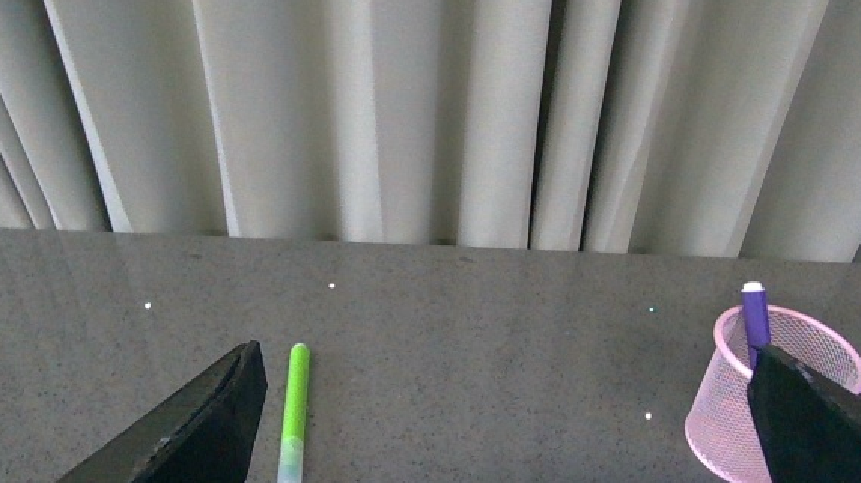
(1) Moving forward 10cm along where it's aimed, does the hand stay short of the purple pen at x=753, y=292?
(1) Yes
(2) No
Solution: 1
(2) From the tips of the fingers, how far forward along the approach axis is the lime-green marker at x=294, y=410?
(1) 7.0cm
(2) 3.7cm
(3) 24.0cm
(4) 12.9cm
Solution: 3
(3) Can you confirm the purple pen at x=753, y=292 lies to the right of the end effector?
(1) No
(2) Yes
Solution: 2
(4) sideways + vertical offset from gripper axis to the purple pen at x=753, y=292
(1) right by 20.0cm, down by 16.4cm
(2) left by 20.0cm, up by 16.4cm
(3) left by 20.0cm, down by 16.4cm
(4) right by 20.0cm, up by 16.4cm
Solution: 1
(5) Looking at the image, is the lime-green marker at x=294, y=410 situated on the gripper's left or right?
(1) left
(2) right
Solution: 1
